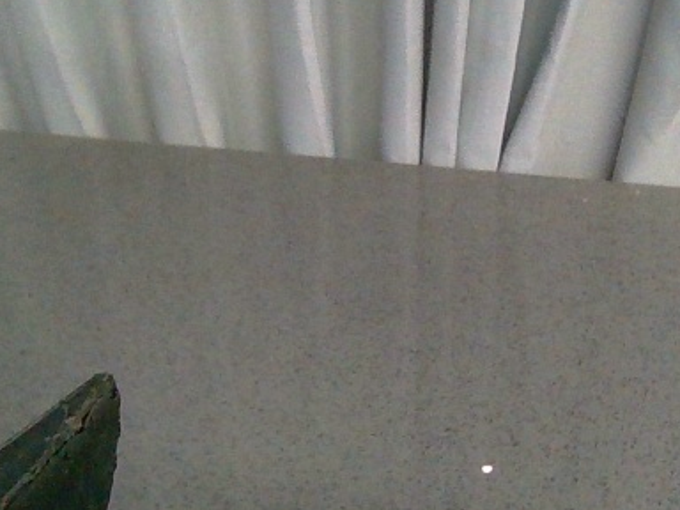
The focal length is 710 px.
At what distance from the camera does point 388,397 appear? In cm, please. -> Approximately 42 centimeters.
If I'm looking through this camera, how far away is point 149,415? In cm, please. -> Approximately 42 centimeters.
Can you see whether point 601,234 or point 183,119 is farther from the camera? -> Point 183,119.
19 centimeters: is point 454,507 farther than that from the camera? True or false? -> True.
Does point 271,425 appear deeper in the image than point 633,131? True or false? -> False.
